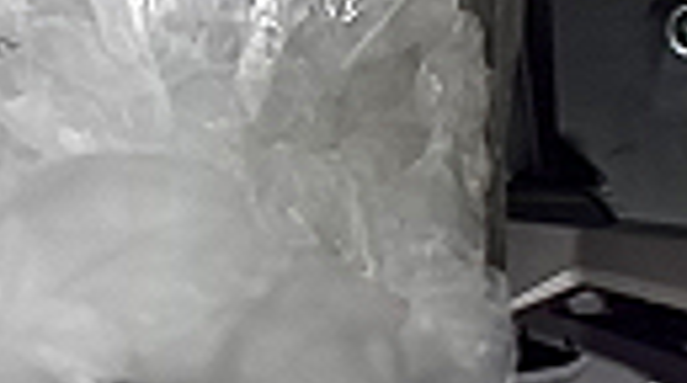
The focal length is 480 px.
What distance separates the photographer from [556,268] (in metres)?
0.295

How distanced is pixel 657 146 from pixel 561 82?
0.145m

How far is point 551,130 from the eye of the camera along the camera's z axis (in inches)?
20.48

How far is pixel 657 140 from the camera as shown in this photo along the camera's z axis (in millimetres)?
567

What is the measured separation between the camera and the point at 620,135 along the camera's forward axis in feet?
1.797

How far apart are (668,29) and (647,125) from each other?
11.6 cm

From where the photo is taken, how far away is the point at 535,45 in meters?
0.540

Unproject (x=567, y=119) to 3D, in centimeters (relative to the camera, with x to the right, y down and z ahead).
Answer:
(23.5, -7.6, 52.4)

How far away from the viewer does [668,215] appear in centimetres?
56.6

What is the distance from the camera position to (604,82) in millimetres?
545

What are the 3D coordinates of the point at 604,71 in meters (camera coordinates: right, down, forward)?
(0.284, -0.131, 0.546)

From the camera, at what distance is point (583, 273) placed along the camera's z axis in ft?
0.934

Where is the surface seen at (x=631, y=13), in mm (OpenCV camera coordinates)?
(321, -200, 562)

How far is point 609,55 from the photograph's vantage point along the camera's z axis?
0.550 metres
